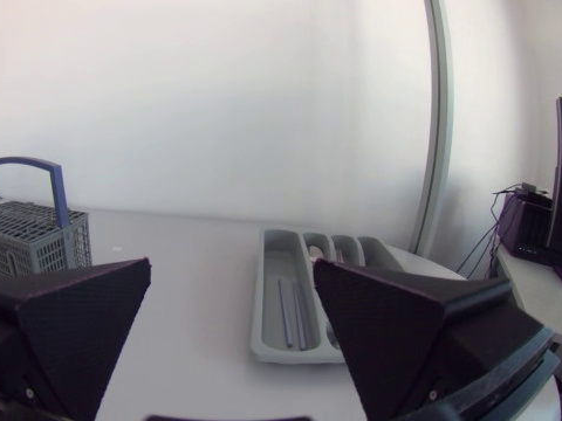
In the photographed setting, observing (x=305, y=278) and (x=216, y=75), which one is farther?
(x=216, y=75)

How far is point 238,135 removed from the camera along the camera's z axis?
75.1 centimetres

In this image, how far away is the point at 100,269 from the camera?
0.064m

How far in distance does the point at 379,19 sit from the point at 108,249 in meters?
1.084

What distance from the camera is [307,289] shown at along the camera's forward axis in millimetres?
402

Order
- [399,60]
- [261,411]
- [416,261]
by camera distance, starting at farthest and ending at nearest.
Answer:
[399,60], [416,261], [261,411]

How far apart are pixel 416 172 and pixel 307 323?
0.766 metres

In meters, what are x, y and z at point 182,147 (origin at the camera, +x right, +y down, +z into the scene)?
(-0.288, -0.185, 0.730)

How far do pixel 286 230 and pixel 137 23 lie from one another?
0.767 m

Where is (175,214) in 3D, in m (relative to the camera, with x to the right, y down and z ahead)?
(-0.326, 0.015, 0.779)

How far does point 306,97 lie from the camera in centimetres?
75.5

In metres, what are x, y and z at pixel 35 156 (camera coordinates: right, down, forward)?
(-0.852, -0.186, 0.625)

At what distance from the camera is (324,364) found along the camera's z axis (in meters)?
0.291

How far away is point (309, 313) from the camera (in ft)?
1.185

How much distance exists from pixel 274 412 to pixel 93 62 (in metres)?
0.973

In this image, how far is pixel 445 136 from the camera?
1.943ft

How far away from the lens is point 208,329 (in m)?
0.326

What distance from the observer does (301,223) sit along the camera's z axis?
0.861 m

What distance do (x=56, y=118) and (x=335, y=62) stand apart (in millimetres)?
944

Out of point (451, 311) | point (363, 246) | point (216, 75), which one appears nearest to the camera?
point (451, 311)

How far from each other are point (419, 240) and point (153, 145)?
0.830 metres

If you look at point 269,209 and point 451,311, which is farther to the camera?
point 269,209

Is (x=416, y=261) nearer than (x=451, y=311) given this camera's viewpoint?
No
